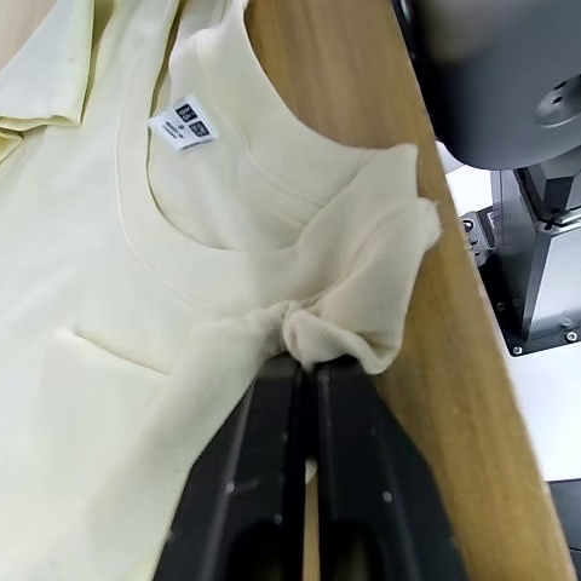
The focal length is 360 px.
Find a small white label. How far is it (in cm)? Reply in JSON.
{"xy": [179, 125], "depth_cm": 14.2}
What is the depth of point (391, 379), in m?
0.092
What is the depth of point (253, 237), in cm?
12.0
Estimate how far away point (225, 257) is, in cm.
12.3
